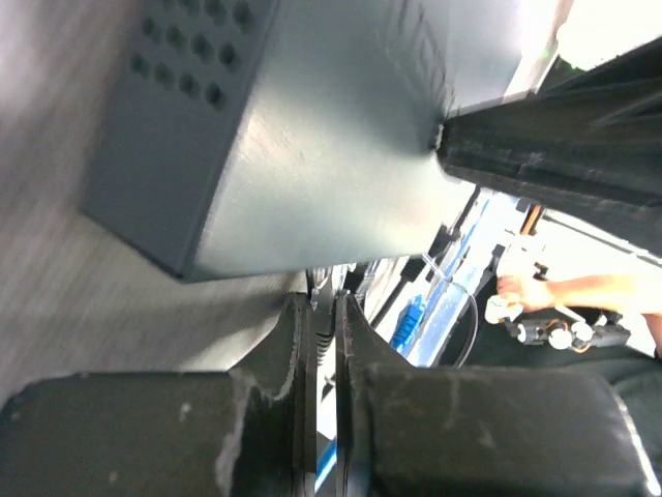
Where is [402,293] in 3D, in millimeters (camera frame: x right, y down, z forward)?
(49, 30, 284)

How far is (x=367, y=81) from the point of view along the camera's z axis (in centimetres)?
7.6

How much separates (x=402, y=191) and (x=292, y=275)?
0.048 meters

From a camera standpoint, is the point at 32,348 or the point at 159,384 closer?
the point at 159,384

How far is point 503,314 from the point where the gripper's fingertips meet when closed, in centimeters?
89.2

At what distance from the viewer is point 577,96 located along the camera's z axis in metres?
0.115

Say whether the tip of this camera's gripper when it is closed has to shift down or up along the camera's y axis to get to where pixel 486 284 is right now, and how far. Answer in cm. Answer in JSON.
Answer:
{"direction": "down", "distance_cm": 6.8}

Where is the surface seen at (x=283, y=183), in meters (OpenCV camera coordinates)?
(-0.008, -0.011, 0.069)

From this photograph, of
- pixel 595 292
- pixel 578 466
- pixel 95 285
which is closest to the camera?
pixel 578 466

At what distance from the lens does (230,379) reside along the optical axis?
34 millimetres

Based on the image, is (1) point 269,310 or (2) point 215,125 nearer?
(2) point 215,125

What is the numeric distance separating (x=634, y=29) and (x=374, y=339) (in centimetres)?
42.2

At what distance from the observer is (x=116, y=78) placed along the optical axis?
2.39 inches

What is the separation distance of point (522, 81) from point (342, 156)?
12.65 inches

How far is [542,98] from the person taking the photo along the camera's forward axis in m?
0.117

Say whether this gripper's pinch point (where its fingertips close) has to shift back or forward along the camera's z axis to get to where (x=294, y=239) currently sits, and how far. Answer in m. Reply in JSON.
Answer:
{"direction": "back", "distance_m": 0.069}

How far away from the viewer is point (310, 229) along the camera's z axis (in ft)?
0.274

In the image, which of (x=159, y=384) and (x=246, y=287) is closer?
(x=159, y=384)

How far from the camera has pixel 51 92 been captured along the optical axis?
5.4cm

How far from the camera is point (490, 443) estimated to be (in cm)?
3.0

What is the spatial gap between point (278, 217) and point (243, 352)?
0.079m

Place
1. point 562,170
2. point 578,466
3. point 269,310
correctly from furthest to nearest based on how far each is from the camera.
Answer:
point 269,310 → point 562,170 → point 578,466

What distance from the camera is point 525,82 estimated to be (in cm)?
35.1

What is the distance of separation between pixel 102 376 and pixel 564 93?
0.432ft

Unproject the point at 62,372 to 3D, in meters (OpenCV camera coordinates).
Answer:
(-0.052, 0.023, 0.077)

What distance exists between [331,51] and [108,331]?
69 millimetres

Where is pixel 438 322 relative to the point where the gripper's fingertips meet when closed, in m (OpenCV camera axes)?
(0.156, 0.085, 0.435)
